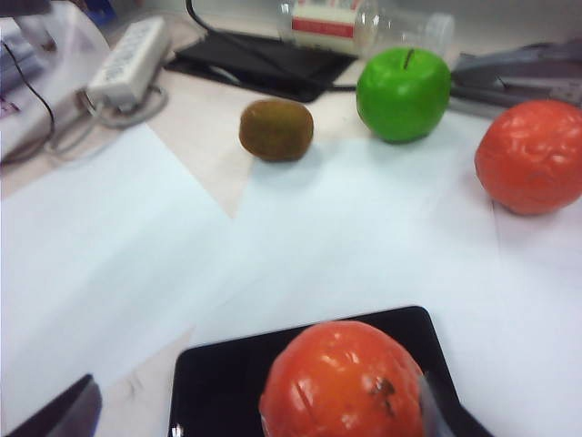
Moving a pointer leftward across the image, is the orange-red round fruit @ (528, 158) reached after the plastic bottle @ (358, 27)? Answer: no
Held up as a printed transparency and seen from its printed side, which side of the orange-red round fruit @ (528, 158) would the plastic bottle @ (358, 27) be on, left or right? Answer: left
With one ping from a sonar on the camera, would it pick up the echo off the plastic bottle @ (358, 27) after the one off the orange-red round fruit @ (528, 158)? Answer: yes
